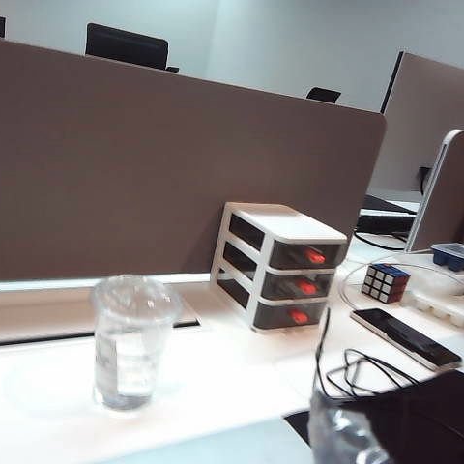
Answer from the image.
**A gripper starting at the camera moves straight at a fixed speed. Which of the phone or the cup takes less time to reach? Format: JSON**
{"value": "the cup"}

**Which direction, right or left, is a sideways-moving arm going if it passes over the cup before the phone? Format: JSON**
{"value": "right"}

**After rotating the image a quarter turn to the right, would the phone sit below or above the cup? Format: JSON**
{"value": "below"}

**Would a depth camera at this viewpoint give the cup a greater depth reading than the phone? Format: JSON**
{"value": "no"}

